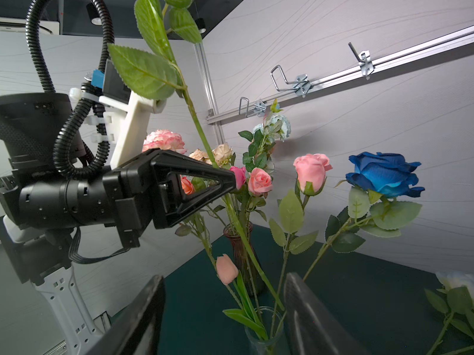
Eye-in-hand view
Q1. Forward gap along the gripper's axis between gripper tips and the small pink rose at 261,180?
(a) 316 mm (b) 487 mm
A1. (a) 316 mm

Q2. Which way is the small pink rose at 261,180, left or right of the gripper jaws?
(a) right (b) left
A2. (a) right

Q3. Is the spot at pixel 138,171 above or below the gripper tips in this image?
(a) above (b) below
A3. (a) above

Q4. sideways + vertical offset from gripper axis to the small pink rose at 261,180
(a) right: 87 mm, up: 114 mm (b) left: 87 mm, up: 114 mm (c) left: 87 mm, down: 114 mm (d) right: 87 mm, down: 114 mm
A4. (d) right: 87 mm, down: 114 mm

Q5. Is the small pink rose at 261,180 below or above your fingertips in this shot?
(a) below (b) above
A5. (b) above

